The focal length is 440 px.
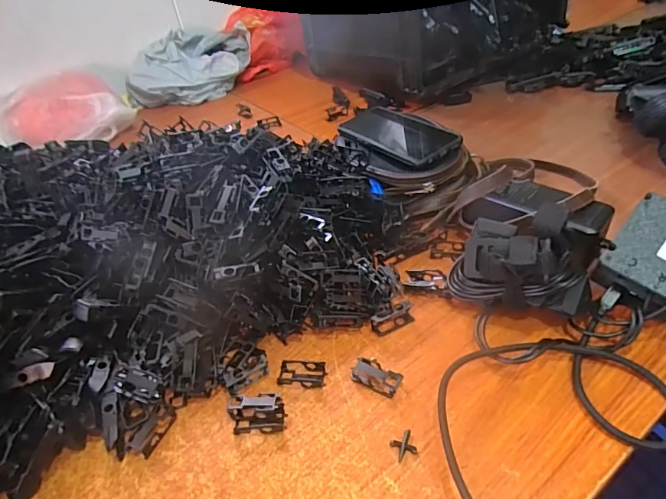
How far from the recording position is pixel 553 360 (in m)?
0.356

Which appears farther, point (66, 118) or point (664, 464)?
point (66, 118)

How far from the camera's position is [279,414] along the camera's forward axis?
1.131 ft

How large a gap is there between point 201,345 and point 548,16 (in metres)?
0.906

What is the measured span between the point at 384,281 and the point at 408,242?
0.226 feet

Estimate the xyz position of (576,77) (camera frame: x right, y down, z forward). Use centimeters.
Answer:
(41.8, -29.5, 76.2)

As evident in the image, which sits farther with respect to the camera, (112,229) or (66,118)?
(66,118)

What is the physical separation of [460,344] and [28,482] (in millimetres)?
345

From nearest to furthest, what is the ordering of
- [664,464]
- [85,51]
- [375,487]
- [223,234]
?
[375,487] < [223,234] < [664,464] < [85,51]

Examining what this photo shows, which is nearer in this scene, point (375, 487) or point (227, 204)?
point (375, 487)

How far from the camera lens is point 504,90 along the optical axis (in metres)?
0.783

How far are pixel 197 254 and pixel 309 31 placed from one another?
67.4cm

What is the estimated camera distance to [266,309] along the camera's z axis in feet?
1.299

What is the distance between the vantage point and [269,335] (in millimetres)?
409

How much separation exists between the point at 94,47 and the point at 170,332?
0.775 meters

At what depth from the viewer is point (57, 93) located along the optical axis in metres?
0.815

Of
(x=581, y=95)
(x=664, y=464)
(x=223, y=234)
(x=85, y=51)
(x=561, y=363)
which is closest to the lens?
(x=561, y=363)

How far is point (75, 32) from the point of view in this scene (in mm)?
858

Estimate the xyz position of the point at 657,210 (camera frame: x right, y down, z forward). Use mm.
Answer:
(265, -32, 362)

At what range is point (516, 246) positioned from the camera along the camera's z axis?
36.5 cm

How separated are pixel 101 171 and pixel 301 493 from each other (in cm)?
40.3

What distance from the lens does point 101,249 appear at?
451mm

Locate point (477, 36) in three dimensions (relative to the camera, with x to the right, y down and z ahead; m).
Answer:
(0.248, -0.366, 0.761)
